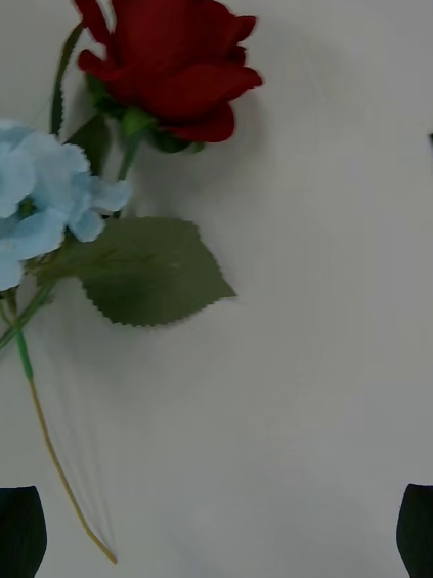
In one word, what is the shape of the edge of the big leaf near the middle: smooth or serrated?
Serrated
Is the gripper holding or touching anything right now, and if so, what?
Nothing, it looks empty
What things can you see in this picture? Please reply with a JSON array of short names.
["red flower", "light blue flower", "green leaves", "stems", "white surface", "black gripper fingertips", "small dark object at the right edge"]
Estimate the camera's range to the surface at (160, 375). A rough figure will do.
roughly 25 cm
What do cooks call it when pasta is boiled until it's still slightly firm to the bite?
Al dente
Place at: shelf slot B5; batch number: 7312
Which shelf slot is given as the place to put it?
Slot B5
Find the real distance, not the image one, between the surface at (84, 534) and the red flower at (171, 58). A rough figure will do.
roughly 29 cm
